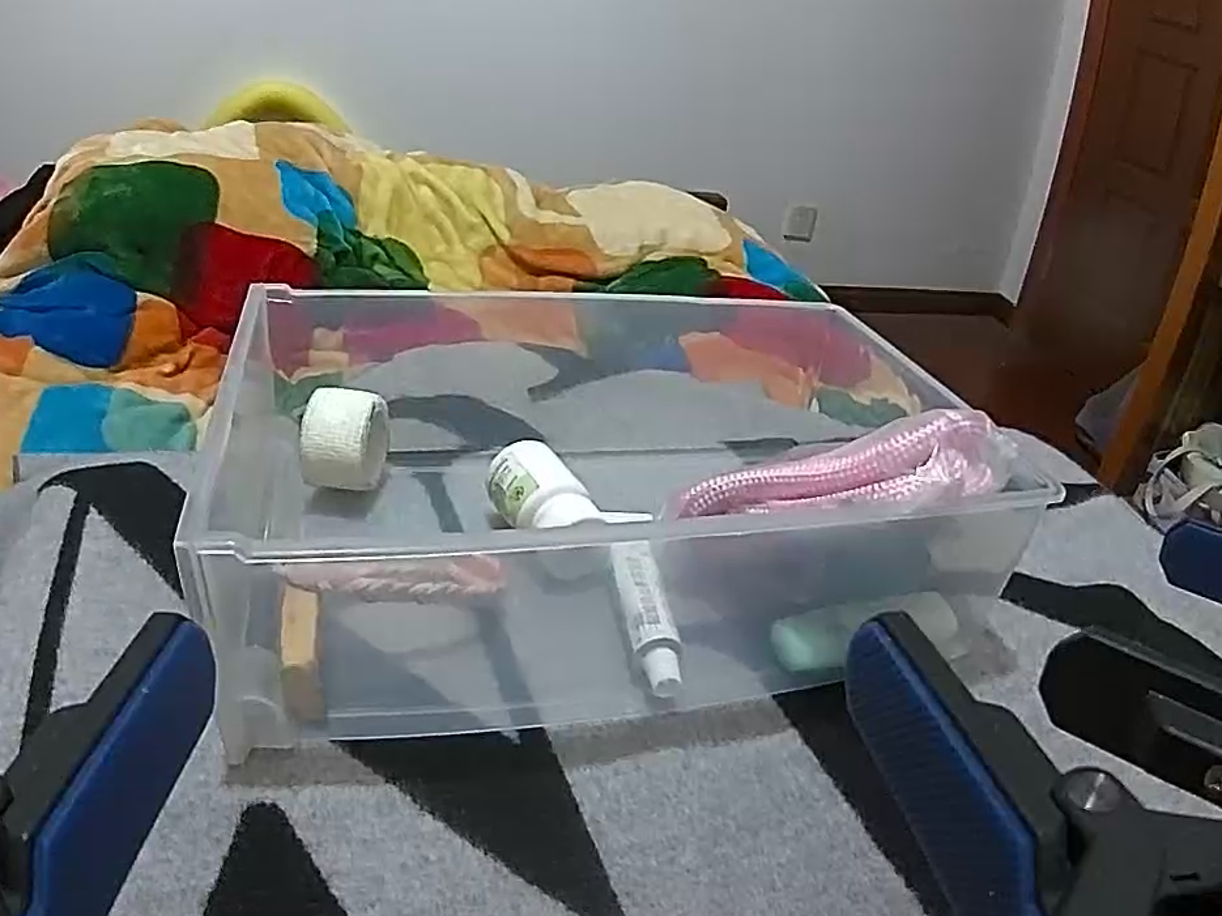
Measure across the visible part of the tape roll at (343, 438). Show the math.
Physical size ≈ 3.9 cm
Edges: (344, 387), (344, 491)
Apparent size = 491 - 387 = 104 px
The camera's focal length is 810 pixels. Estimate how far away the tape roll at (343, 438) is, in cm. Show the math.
Depth = focal length × physical size / apparent size = 810 × 3.9 / 104 = 30.4 cm
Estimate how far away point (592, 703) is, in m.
0.21
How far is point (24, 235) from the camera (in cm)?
61.7
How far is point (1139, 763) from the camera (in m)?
0.09
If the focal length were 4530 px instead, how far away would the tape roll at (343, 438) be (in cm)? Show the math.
Depth = focal length × physical size / apparent size = 4530 × 3.9 / 104 = 169.9 cm
